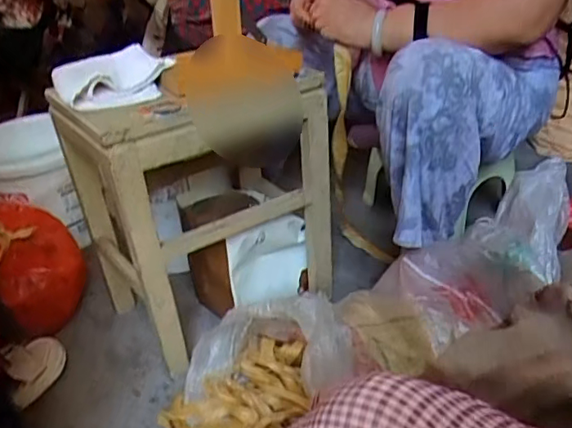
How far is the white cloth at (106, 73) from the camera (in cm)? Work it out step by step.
Edge pixels: (54, 89), (175, 62)
Actual size ~ 18.2 cm
Size in the image = sqrt((175 - 54)**2 + (89 - 62)**2) = 124 px
Focal length ~ 550 px
Distance = focal length * actual size / size in the image = 550 * 18.2 / 124 = 80.7 cm
